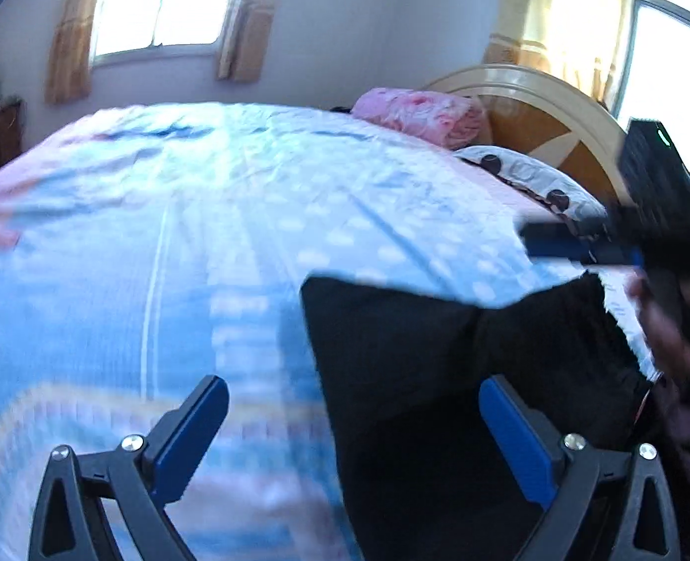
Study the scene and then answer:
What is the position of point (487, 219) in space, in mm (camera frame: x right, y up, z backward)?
(267, 116, -522)

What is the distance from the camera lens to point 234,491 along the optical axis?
0.400 feet

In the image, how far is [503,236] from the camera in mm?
458

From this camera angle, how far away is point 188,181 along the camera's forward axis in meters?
0.39

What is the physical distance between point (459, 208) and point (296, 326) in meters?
0.44

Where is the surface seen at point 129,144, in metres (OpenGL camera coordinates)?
(-0.467, 0.298, -0.488)

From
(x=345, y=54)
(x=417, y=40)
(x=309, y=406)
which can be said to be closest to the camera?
(x=309, y=406)

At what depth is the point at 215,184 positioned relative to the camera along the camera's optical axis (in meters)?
0.40

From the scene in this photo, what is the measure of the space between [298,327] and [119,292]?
0.16 meters

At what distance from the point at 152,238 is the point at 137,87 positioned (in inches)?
82.84

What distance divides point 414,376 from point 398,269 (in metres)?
0.17

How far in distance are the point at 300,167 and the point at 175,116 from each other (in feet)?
2.07

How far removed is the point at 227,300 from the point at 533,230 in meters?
0.23

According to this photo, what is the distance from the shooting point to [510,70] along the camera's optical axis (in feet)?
3.46

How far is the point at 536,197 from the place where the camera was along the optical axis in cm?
80.4

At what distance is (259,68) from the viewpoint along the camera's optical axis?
168.6cm

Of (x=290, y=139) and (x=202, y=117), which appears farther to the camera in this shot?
(x=202, y=117)

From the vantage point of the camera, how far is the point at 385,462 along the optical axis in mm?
134

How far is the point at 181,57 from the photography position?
4.684 ft

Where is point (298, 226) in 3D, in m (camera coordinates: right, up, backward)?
(-0.054, 0.063, -0.346)

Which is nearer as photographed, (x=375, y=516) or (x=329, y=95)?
(x=375, y=516)

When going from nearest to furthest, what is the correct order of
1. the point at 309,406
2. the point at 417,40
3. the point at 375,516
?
the point at 375,516 < the point at 309,406 < the point at 417,40

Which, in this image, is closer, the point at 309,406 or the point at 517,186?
the point at 309,406
